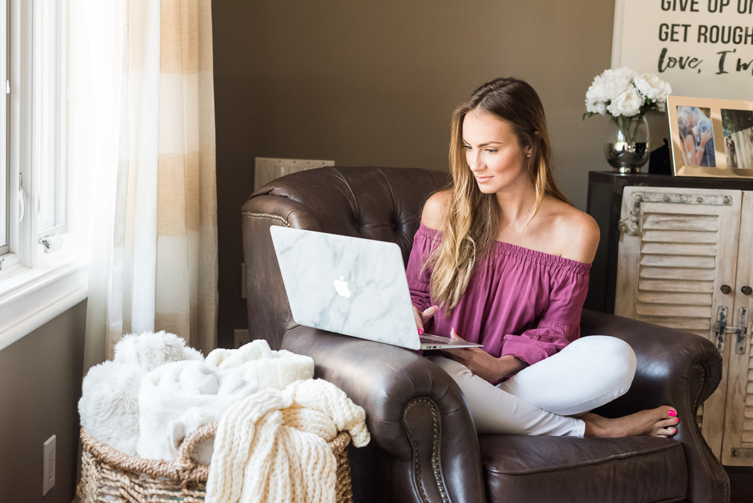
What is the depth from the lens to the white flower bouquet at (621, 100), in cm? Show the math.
Edge pixels: (598, 75), (663, 111)
True span across the line of sight ≈ 24.8 cm
Span in the image = √((663 - 598)² + (111 - 75)²) = 74 px
Focal length ≈ 610 px
Depth = focal length · true span / span in the image = 610 · 24.8 / 74 = 204.4 cm
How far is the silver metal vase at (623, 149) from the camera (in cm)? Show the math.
Edge pixels: (633, 118), (633, 173)
True span across the line of sight ≈ 18.7 cm
Span in the image = 173 - 118 = 55 px
Depth = focal length · true span / span in the image = 610 · 18.7 / 55 = 207.4 cm
